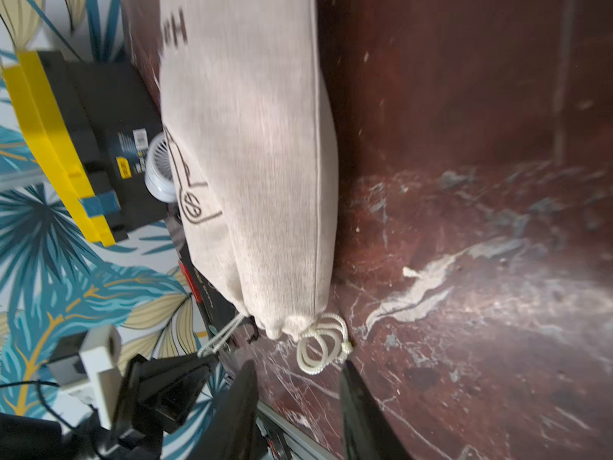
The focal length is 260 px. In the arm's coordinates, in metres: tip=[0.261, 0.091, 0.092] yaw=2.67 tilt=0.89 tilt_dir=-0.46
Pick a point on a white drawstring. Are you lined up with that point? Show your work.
White drawstring: at (204, 353)
Spot straight below the gripper: (419, 277)
Gap right in the image ≈ -0.176 m
Gap up in the image ≈ -0.170 m
Image right, in the arm's axes = (cos(yaw), sin(yaw)) = (cos(2.67), sin(2.67)) = (-0.891, 0.454)
Image up, in the arm's axes = (-sin(yaw), cos(yaw)) = (-0.454, -0.891)
Move = gap right * image right + gap up * image up = -0.176 * (-0.891, 0.454) + (-0.170) * (-0.454, -0.891) = (0.234, 0.072) m
New position = tip + move = (0.261, 0.091) + (0.234, 0.072) = (0.495, 0.163) m
Length of the move = sqrt(0.234^2 + 0.072^2) = 0.245 m
Lined up (within 0.02 m)? 0.245 >= 0.02, so no
